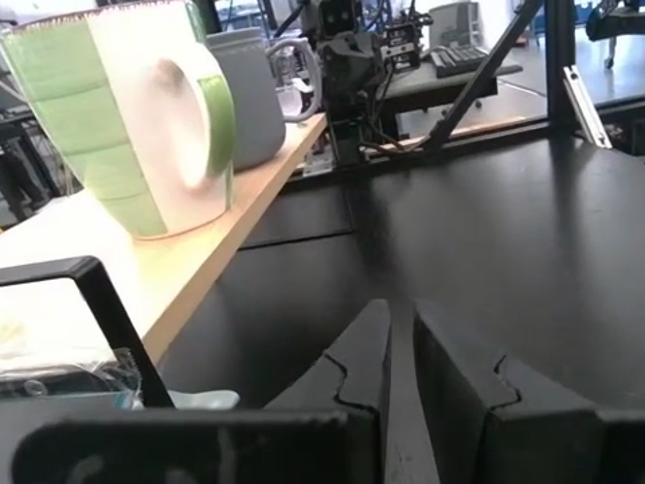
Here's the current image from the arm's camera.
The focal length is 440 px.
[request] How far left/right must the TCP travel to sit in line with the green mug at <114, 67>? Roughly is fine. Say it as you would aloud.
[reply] Left by one hundred eight millimetres
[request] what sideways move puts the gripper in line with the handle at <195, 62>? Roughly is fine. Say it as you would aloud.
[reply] Left by seventy-six millimetres
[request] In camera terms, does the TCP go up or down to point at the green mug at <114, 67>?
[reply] Up
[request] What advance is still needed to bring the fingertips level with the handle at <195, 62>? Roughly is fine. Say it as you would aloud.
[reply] Eighty-eight millimetres
